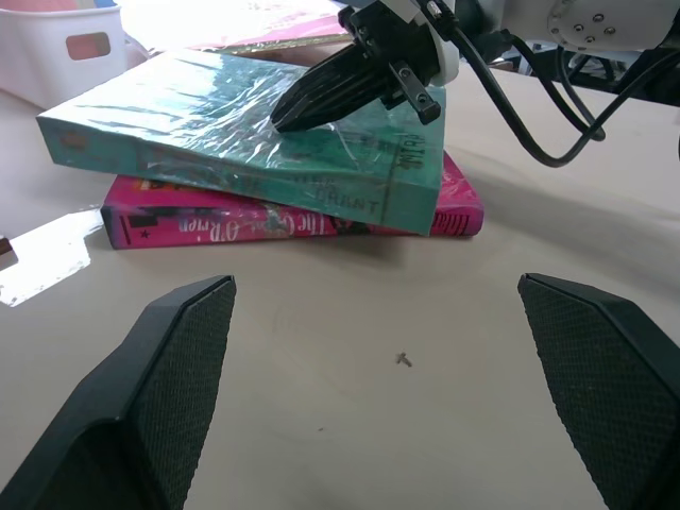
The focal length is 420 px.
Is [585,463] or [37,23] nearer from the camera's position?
[585,463]

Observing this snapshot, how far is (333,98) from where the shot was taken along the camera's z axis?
240mm

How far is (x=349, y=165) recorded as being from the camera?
0.224 m

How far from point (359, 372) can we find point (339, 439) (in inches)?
1.25

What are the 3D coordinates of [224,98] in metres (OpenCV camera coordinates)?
(-0.077, -0.107, 0.281)

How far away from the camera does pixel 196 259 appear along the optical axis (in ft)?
0.730

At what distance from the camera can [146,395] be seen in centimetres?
5.9

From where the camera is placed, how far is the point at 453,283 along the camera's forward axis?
0.226 metres

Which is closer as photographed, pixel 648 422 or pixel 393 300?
pixel 648 422

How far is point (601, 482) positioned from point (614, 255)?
0.755 ft

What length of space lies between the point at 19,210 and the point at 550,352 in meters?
0.283

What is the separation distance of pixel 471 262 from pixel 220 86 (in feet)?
0.692

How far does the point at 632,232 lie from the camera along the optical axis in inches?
11.10

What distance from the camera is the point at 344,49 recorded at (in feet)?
0.788

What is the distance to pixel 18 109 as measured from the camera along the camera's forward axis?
0.369 m

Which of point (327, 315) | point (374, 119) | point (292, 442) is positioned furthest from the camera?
point (374, 119)

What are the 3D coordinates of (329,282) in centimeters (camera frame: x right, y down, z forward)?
(-0.5, 1.3, 21.7)

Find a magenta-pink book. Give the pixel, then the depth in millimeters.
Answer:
(288, 225), 238 millimeters
